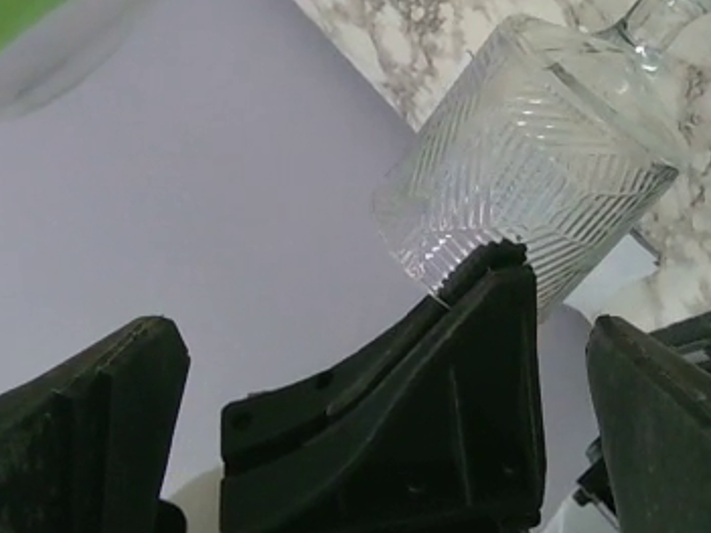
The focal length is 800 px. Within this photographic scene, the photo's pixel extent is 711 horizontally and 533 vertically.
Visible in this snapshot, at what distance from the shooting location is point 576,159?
203 mm

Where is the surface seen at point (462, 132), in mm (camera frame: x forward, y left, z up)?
(217, -30, 37)

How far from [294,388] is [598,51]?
0.144 metres

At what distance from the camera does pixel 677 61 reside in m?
0.366

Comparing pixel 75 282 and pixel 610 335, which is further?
pixel 75 282

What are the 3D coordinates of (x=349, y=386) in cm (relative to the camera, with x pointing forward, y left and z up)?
(25.2, 0.2, -3.7)

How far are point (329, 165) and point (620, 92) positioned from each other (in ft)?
2.555

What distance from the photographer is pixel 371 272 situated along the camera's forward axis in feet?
3.093

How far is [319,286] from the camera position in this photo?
3.106ft

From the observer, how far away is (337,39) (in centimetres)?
92.1

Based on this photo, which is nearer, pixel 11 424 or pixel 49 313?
pixel 11 424

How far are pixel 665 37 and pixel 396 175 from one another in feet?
0.285

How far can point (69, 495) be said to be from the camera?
10.3 centimetres

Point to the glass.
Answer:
(539, 169)

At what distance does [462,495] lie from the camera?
245mm

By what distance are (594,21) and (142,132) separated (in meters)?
0.723

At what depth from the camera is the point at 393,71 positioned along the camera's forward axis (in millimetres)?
813
